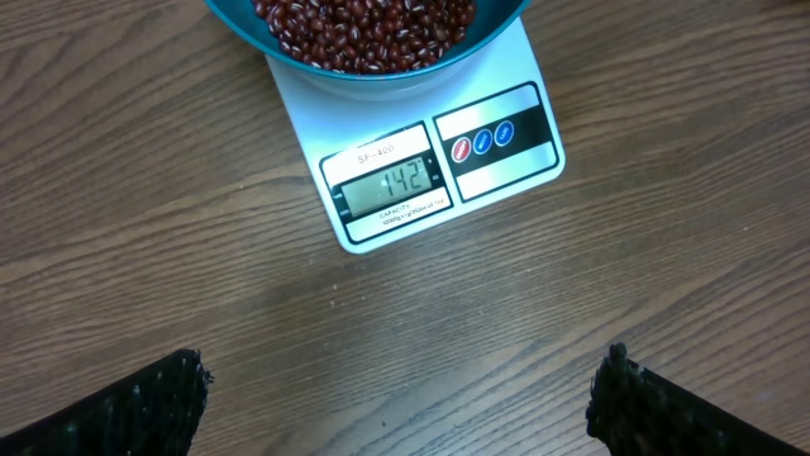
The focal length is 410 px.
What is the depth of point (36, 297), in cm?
25.6
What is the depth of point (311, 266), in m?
0.267
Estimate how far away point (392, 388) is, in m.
0.272
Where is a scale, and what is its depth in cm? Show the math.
Pixel: (420, 157)
Opposite edges: (307, 159), (538, 70)
Span in the image = √((538 - 307)² + (159 - 70)²) = 248 px
Physical span ≈ 15.1 cm
Distance from the camera = focal length · physical span / span in the image = 410 · 15.1 / 248 = 25.0 cm
